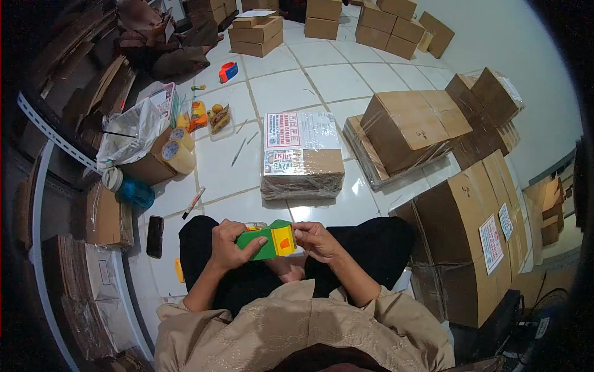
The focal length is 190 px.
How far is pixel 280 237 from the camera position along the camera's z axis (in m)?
0.334

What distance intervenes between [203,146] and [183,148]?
127 mm

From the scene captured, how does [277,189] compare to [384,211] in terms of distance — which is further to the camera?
[384,211]

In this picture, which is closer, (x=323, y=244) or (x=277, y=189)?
(x=323, y=244)

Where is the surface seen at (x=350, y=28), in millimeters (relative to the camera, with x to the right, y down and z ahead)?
(477, -1411, 1238)

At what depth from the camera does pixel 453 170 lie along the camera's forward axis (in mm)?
732

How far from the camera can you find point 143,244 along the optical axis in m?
0.559

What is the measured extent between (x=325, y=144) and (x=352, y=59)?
2.916 ft

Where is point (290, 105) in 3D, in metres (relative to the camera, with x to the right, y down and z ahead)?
(-0.061, -0.639, 1.453)

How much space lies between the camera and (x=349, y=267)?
365 millimetres

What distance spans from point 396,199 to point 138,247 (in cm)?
108.1

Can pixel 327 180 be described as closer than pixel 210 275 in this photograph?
No

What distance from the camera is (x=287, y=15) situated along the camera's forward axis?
1.195 m

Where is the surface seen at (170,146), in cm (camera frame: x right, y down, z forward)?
(-48.4, -14.7, 59.8)

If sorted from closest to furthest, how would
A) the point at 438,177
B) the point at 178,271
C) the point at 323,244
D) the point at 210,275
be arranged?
1. the point at 210,275
2. the point at 323,244
3. the point at 178,271
4. the point at 438,177

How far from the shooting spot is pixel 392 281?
46.5 centimetres

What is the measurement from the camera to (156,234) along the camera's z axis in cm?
56.6

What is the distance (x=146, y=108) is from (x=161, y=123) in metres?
0.102

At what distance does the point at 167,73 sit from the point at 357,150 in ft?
3.923

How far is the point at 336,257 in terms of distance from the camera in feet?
1.207

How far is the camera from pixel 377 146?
2.000ft

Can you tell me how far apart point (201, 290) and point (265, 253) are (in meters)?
0.156

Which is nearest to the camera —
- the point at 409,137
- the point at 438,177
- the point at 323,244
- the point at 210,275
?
the point at 210,275
